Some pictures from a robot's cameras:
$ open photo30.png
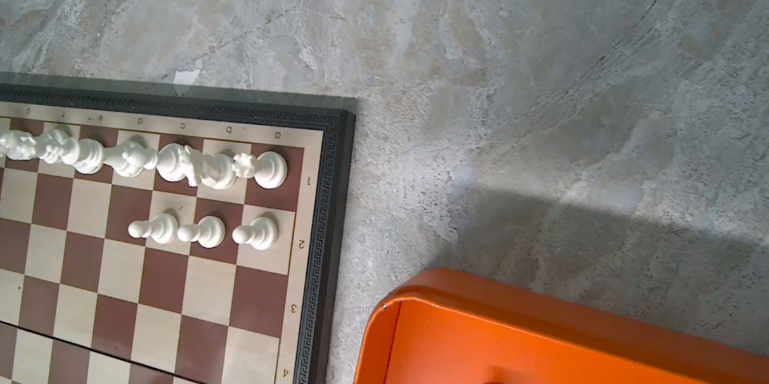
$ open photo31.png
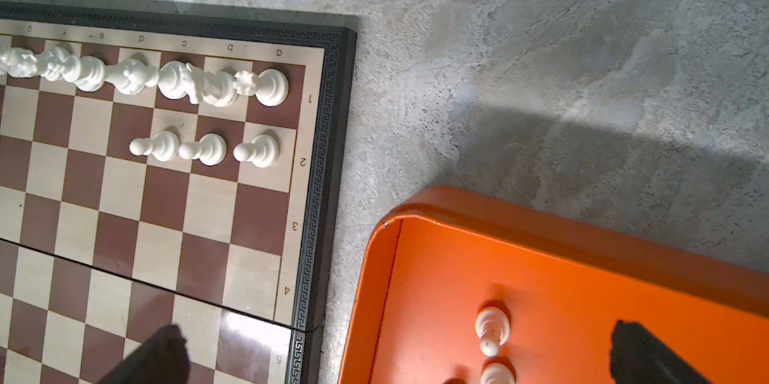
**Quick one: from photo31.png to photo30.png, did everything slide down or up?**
down

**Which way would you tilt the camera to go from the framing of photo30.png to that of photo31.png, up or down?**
down

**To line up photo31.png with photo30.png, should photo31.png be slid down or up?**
down

